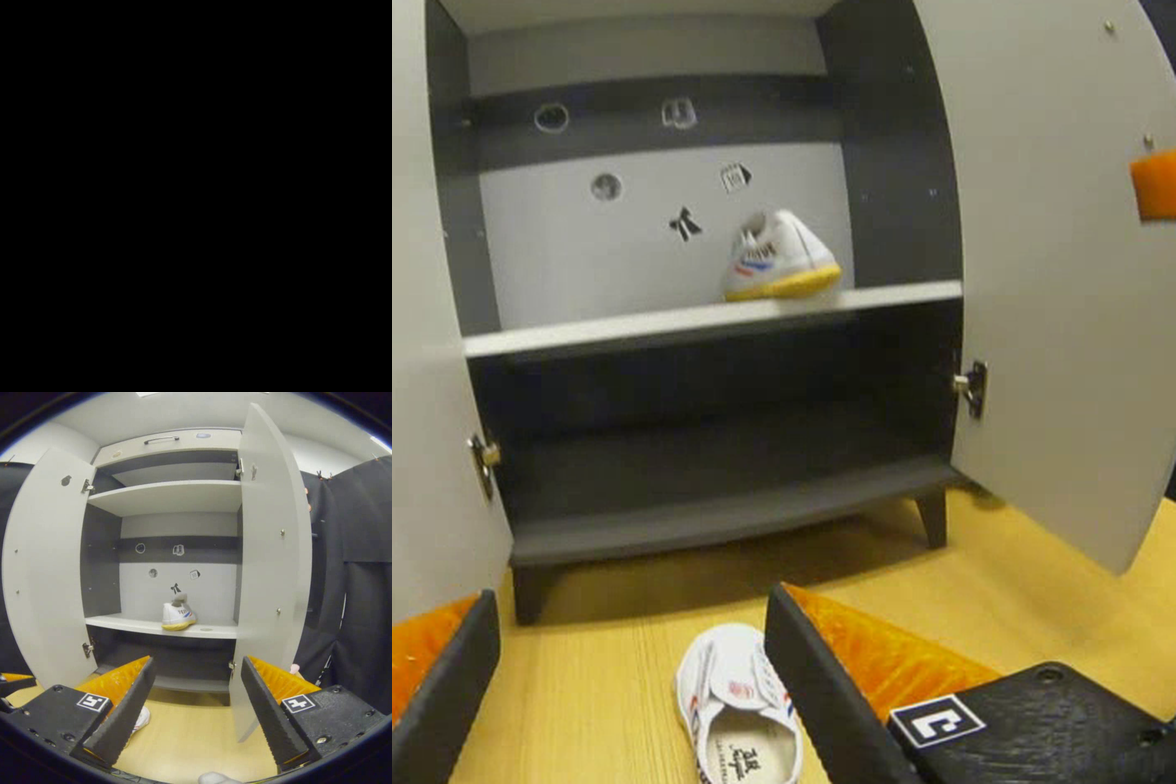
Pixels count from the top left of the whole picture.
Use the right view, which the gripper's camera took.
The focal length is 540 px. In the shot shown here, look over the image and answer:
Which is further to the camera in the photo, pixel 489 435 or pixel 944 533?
pixel 944 533

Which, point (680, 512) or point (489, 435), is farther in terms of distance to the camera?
point (680, 512)

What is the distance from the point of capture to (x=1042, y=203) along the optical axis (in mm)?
386

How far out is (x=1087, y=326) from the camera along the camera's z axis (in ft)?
1.248

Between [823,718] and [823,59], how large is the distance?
2.580 ft

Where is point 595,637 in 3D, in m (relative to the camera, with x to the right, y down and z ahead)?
(-0.168, 0.276, 0.442)

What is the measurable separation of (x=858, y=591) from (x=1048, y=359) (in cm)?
31.2

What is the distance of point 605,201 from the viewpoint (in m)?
0.549

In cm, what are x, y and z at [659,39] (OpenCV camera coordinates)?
(-12.2, -50.2, 51.3)

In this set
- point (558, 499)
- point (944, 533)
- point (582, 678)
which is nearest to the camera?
point (582, 678)

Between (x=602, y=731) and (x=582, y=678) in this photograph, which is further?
(x=582, y=678)

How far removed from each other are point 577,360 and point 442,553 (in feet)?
1.320

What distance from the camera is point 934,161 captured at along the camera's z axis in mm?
505

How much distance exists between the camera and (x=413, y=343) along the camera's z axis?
252 millimetres

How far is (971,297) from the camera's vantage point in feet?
1.632

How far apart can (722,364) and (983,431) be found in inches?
13.77

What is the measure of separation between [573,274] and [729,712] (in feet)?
1.748

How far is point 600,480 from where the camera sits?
1.722 ft

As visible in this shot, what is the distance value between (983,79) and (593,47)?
0.451 m

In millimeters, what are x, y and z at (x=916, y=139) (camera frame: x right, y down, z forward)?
(165, -307, 517)

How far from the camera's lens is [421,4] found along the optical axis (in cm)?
22.5

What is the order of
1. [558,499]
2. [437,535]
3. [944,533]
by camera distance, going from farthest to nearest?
[944,533]
[558,499]
[437,535]

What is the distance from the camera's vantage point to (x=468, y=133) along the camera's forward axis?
16.69 inches
